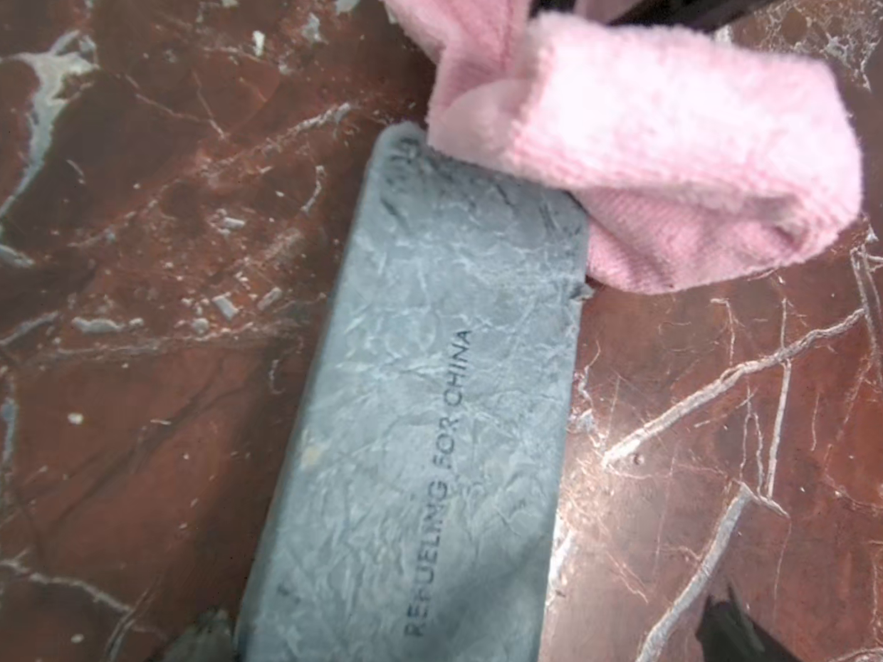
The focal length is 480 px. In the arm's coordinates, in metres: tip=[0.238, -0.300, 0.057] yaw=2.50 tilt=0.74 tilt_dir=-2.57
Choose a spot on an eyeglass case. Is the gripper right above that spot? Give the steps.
Eyeglass case: pixel (431, 444)
Spot straight below the gripper: (452, 605)
Gap right in the image ≈ -0.006 m
Gap up in the image ≈ 0.033 m
Image right, in the arm's axes = (cos(yaw), sin(yaw)) = (cos(2.50), sin(2.50)) = (-0.801, 0.598)
Image up, in the arm's axes = (-sin(yaw), cos(yaw)) = (-0.598, -0.801)
Move = gap right · image right + gap up · image up = -0.006 · (-0.801, 0.598) + 0.033 · (-0.598, -0.801) = (-0.015, -0.030) m
Goal = tip + move = (0.238, -0.300) + (-0.015, -0.030) = (0.223, -0.330) m
Length of the move = √((-0.015)² + (-0.030)²) = 0.034 m
Lined up (within 0.02 m)? 0.034 ≥ 0.02, so no
